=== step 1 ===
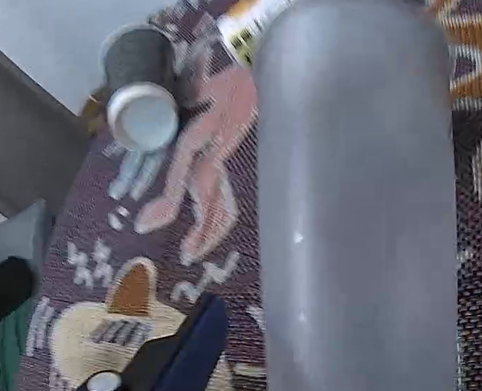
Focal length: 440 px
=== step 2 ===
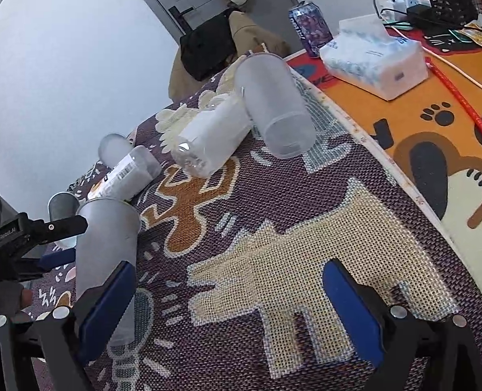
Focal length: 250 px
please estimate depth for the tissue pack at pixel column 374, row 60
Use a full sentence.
Looking through the camera, the tissue pack at pixel column 374, row 60 is about 21.8 cm away.
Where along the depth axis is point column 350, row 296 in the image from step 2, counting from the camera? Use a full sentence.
Looking through the camera, point column 350, row 296 in the image from step 2 is about 8.8 cm away.
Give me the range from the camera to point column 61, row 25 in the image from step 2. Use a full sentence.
The camera sees point column 61, row 25 in the image from step 2 at a depth of 112.2 cm.
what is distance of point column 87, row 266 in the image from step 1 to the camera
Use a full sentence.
Looking through the camera, point column 87, row 266 in the image from step 1 is about 38.5 cm away.
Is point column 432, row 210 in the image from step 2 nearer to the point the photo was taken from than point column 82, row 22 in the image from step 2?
yes
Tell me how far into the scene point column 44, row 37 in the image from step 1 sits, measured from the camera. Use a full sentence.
As far as I can tell, point column 44, row 37 in the image from step 1 is 240.4 cm from the camera.
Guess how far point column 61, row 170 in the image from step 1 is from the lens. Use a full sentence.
The depth of point column 61, row 170 in the image from step 1 is 273.4 cm.
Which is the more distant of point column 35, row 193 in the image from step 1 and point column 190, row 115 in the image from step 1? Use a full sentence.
Of point column 35, row 193 in the image from step 1 and point column 190, row 115 in the image from step 1, the more distant from the viewpoint is point column 35, row 193 in the image from step 1.
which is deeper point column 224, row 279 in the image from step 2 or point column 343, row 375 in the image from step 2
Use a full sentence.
Out of point column 224, row 279 in the image from step 2 and point column 343, row 375 in the image from step 2, the one further from the camera is point column 224, row 279 in the image from step 2.
